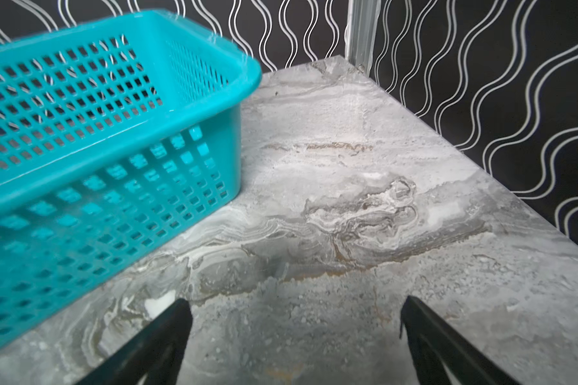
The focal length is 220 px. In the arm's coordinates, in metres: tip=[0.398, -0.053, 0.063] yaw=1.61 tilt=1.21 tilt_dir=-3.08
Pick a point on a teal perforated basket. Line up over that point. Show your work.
Teal perforated basket: pixel (123, 92)
Where the gripper would land: (307, 337)
Offset right in the image: about -0.238 m
Offset up in the image: about 0.252 m
Image right, in the arm's axes = (cos(yaw), sin(yaw)) = (cos(1.61), sin(1.61)) = (-0.039, 0.999)
Image up, in the arm's axes = (-sin(yaw), cos(yaw)) = (-0.999, -0.039)
Move = offset right * image right + offset up * image up = -0.238 * (-0.039, 0.999) + 0.252 * (-0.999, -0.039) = (-0.242, -0.248) m
New position = tip + move = (0.398, -0.053) + (-0.242, -0.248) = (0.156, -0.301) m
Distance to move = sqrt((-0.242)^2 + (-0.248)^2) = 0.347 m
Lined up already (within 0.02 m)? 0.347 >= 0.02, so no
